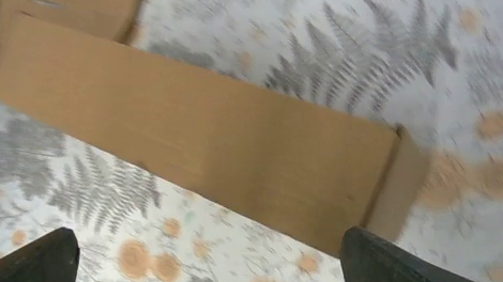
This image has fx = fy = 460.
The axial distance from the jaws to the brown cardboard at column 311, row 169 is 5.2 centimetres.
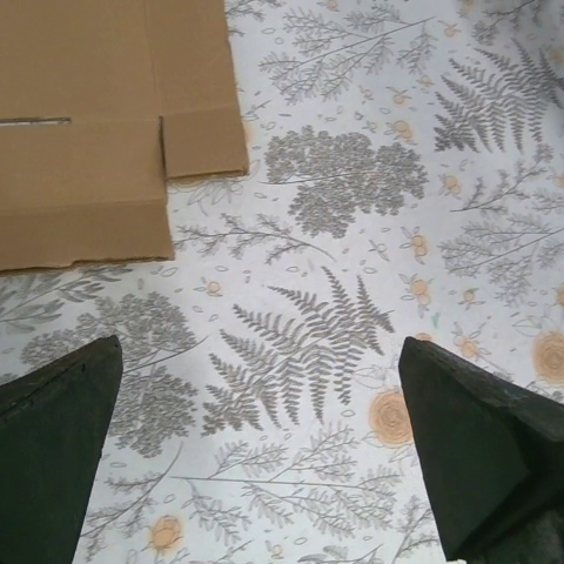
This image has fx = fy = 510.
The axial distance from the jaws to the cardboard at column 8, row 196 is 17.5 centimetres.
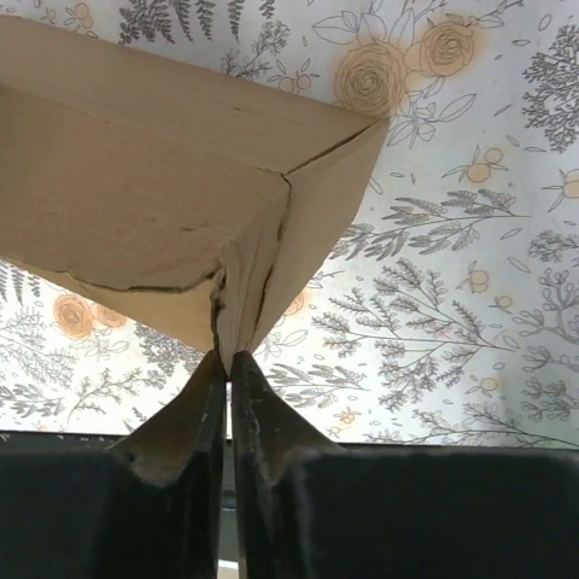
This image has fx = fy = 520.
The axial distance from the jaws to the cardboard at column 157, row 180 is 2.3 centimetres.
